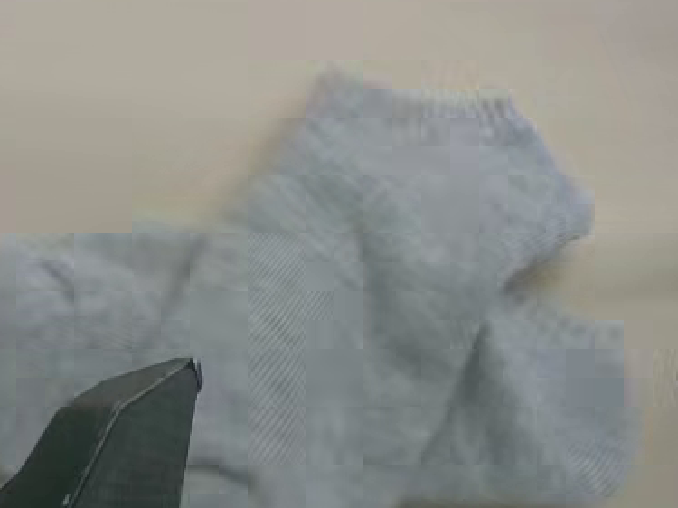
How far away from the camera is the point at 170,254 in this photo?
0.186 meters

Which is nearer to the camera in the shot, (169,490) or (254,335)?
(169,490)

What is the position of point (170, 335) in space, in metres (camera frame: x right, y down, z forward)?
(-0.041, 0.020, 0.174)

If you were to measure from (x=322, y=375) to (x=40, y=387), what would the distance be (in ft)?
0.215

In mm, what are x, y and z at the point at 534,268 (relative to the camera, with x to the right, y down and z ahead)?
(55, 4, 203)

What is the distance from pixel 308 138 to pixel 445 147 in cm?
4.2

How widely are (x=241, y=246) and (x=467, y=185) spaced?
0.232ft

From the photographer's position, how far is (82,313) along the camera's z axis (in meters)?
0.174

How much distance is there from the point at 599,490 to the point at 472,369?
0.043 meters

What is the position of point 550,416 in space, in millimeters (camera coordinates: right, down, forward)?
(54, 42, 180)

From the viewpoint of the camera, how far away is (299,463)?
0.164 meters

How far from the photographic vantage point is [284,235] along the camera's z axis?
7.63 inches

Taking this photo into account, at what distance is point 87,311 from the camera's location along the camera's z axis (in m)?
0.174

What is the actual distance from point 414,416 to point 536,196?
0.269 ft

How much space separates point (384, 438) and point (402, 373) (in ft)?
0.058

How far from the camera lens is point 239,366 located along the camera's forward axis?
6.79 inches

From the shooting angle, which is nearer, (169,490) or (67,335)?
(169,490)

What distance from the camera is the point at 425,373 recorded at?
0.591ft

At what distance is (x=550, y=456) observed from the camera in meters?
0.174

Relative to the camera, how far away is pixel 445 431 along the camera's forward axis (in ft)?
0.571

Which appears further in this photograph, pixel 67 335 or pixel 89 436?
pixel 67 335
